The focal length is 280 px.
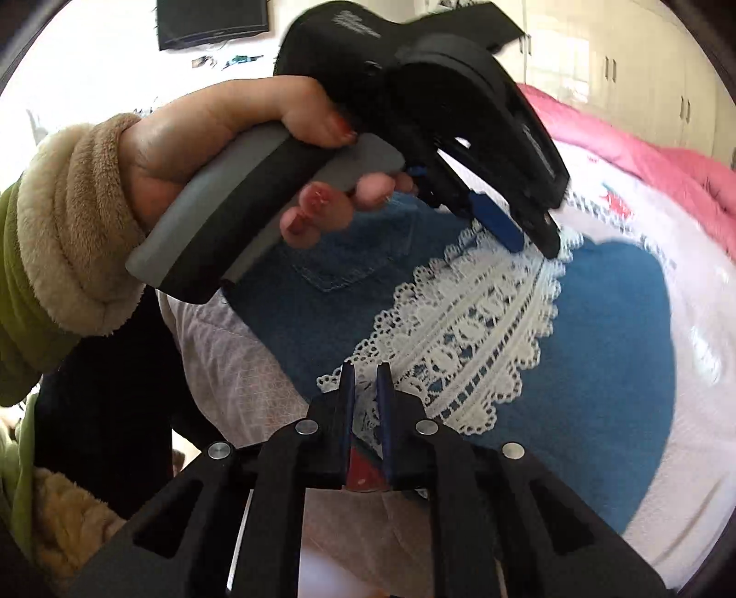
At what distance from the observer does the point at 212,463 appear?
6.0 centimetres

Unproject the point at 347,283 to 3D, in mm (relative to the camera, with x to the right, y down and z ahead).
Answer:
(-10, -12, 166)

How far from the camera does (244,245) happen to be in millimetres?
100

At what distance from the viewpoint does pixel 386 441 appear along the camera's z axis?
0.251 ft

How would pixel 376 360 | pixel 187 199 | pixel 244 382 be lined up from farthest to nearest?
pixel 244 382 → pixel 376 360 → pixel 187 199

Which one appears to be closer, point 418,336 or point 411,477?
point 411,477

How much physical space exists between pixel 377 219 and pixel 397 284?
60 millimetres

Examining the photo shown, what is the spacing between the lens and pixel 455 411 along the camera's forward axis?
0.375 feet

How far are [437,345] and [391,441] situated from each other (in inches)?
2.66

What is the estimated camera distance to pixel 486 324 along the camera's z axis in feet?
0.45

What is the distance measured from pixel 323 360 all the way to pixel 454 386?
0.214 feet

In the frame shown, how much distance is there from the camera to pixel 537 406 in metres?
0.10

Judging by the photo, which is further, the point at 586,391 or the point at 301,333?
the point at 301,333

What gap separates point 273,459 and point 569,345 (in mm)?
146

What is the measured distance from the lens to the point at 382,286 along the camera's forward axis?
16.1cm

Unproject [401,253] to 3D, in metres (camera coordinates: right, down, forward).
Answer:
(0.023, -0.032, 0.175)

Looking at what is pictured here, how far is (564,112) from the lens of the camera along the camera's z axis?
0.47 meters

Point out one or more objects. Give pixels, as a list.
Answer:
- pants (607, 350)
